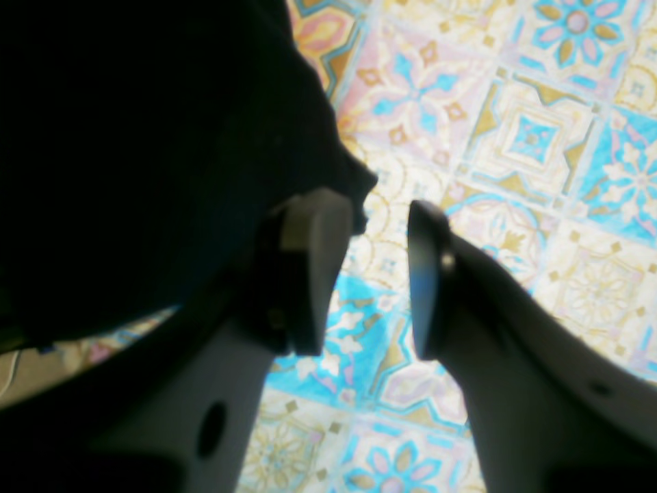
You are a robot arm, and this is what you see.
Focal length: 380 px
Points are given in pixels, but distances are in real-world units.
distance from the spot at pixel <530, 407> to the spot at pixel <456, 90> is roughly 0.24m
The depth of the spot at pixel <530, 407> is 0.06m.
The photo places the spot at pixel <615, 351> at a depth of 0.26m.
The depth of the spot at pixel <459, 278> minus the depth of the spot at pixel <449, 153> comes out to -0.17m.
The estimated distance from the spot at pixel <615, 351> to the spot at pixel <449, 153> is 0.20m.
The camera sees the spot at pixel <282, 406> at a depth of 0.26m.
